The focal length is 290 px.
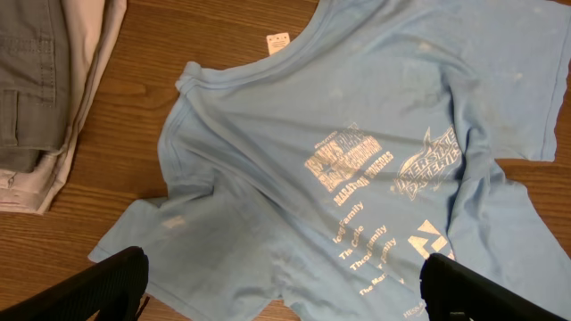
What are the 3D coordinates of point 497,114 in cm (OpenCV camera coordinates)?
(26.7, -6.0, 36.4)

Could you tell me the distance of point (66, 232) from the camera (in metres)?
0.319

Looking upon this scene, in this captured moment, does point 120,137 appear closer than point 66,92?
No

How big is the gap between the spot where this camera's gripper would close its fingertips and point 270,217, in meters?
0.246

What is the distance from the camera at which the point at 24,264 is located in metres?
0.316

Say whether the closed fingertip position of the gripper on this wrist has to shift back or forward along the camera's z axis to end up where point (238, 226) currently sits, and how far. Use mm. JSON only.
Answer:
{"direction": "forward", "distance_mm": 241}

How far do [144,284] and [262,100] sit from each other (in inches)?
10.36

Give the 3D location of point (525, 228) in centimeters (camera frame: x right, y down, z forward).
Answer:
(31.1, 8.8, 37.5)

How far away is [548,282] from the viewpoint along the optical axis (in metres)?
0.382

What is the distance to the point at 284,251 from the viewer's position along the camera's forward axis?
342mm

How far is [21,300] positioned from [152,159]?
0.690 feet

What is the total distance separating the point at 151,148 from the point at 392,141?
0.925 feet

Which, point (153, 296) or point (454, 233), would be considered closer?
point (153, 296)

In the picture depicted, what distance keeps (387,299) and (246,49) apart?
34.6 cm

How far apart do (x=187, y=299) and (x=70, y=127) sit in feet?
0.734

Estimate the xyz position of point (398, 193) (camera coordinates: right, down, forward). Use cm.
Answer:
(13.7, 3.9, 35.5)

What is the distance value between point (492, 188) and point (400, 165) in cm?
13.1

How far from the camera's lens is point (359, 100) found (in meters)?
0.346

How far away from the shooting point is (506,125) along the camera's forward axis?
1.202ft

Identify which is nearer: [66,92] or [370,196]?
[66,92]

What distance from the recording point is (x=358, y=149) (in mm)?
348

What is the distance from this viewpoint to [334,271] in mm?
349

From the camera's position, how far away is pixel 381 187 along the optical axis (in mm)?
353

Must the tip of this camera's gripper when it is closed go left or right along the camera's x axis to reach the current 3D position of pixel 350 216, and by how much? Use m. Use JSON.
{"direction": "right", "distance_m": 0.077}

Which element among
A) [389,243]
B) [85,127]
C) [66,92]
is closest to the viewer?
[66,92]

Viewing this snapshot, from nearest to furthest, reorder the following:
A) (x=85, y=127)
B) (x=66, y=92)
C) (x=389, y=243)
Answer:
(x=66, y=92) < (x=85, y=127) < (x=389, y=243)

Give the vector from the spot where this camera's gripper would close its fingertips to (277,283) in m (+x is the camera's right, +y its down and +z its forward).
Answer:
(-0.010, 0.111, 0.246)
